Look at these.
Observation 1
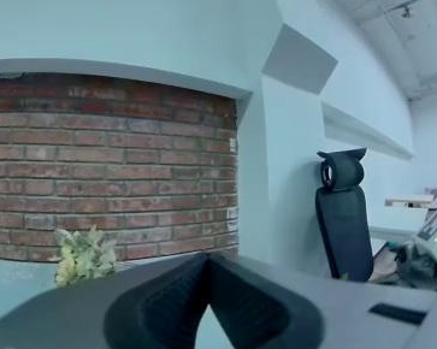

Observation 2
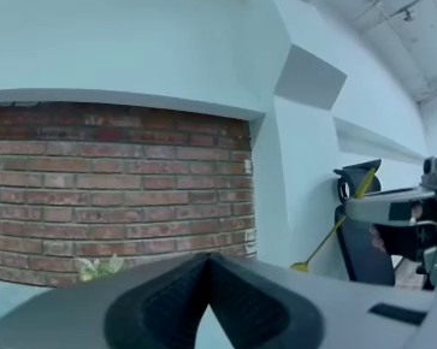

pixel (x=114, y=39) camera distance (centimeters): 50.0
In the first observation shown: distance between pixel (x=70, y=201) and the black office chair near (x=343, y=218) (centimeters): 100.3
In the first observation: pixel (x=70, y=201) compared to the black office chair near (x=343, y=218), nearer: pixel (x=70, y=201)
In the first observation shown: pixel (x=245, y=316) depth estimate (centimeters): 7.4
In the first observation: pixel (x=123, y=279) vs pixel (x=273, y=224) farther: pixel (x=273, y=224)
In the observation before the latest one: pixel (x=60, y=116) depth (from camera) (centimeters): 48.7
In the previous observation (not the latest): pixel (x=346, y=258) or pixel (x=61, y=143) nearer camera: pixel (x=61, y=143)
